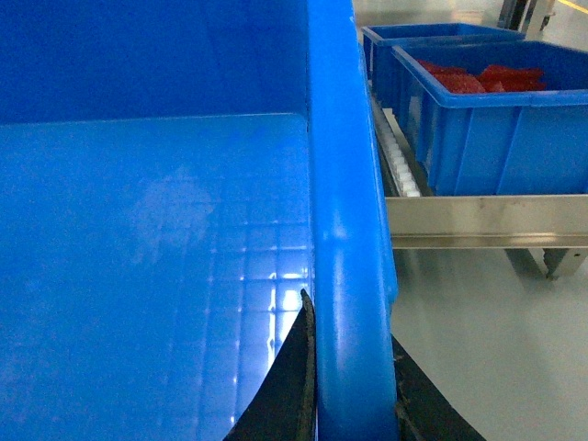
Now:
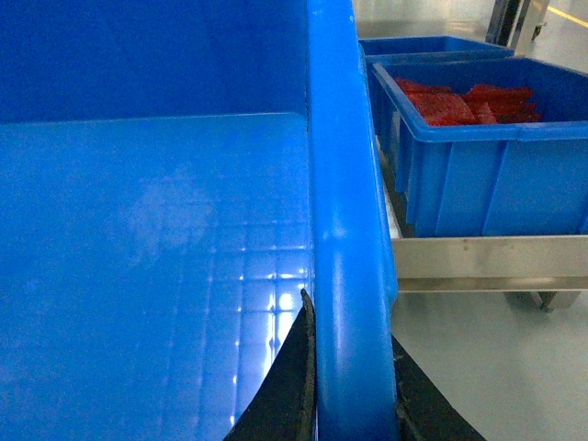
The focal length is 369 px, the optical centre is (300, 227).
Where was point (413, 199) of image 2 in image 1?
[435, 163]
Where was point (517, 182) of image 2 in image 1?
[529, 145]
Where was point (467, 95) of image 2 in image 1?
[481, 75]
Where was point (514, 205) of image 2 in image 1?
[526, 167]
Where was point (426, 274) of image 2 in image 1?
[446, 230]
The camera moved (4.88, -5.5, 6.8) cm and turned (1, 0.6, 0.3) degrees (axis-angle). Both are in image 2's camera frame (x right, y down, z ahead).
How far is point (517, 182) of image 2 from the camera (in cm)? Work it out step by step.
In image 1: (529, 145)
Lens distortion: small
With the camera's turn undone = (529, 145) rotated by (-1, -0.6, -0.3) degrees = (522, 151)
Parallax in y = 151 - 182 = -31 px
Pixels from centre = 151 - 227 = -76 px
Depth = (focal length × move down - pixels from centre × move ahead) / parallax = (369 × (-5.5) - (-76) × 6.8) / (-31) = (-2029.5 - (-516.8)) / (-31) = -1512.7 / (-31) = 48.8 cm
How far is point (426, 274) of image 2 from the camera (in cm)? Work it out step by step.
In image 1: (446, 230)
Lens distortion: small
With the camera's turn undone = (446, 230) rotated by (-1, -0.6, -0.3) degrees = (442, 236)
Parallax in y = 236 - 274 = -38 px
Pixels from centre = 236 - 227 = 9 px
Depth = (focal length × move down - pixels from centre × move ahead) / parallax = (369 × (-5.5) - 9 × 6.8) / (-38) = (-2029.5 - 61.2) / (-38) = -2090.7 / (-38) = 55.0 cm
